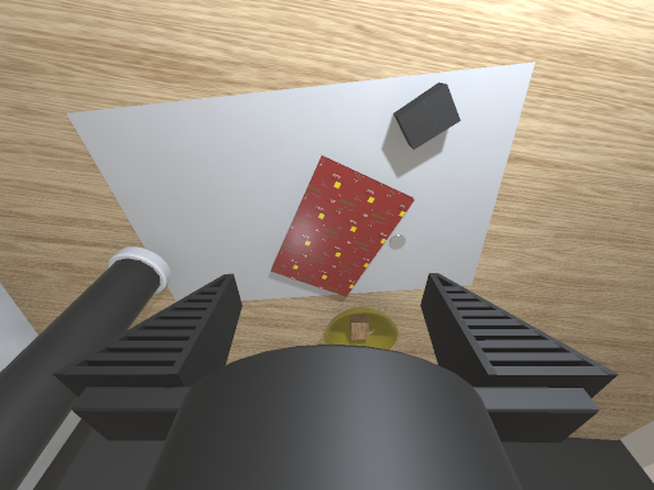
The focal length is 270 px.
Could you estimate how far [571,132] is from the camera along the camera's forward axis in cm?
33.3

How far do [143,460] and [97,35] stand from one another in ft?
2.804

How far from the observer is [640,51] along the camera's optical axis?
0.287 meters

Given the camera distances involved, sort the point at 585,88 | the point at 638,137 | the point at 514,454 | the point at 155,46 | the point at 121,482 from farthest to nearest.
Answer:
1. the point at 514,454
2. the point at 121,482
3. the point at 638,137
4. the point at 585,88
5. the point at 155,46

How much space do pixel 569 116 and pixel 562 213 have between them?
0.143m

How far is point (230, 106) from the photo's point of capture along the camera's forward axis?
1.039 ft

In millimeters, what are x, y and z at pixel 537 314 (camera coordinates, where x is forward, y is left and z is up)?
(521, -406, -135)

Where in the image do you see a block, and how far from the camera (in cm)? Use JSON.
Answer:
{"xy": [427, 115], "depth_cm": 29.8}

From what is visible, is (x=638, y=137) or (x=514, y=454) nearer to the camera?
(x=638, y=137)

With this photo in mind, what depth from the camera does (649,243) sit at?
0.426m

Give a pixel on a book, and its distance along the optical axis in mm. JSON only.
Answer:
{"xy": [339, 227], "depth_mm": 400}

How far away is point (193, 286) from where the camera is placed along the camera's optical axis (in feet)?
1.575

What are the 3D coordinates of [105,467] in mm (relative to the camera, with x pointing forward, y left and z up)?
(633, 520, -523)

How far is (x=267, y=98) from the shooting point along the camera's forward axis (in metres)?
0.312

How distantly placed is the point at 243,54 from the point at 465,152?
0.941 feet

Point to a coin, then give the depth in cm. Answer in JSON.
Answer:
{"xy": [397, 241], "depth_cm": 42.2}

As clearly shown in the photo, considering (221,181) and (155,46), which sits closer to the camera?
(155,46)

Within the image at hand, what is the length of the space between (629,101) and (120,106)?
595mm

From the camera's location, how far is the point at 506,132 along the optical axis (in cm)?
33.2

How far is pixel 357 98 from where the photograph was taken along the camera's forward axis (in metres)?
0.312

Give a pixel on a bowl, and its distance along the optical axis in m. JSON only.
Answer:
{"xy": [378, 329], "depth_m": 0.533}
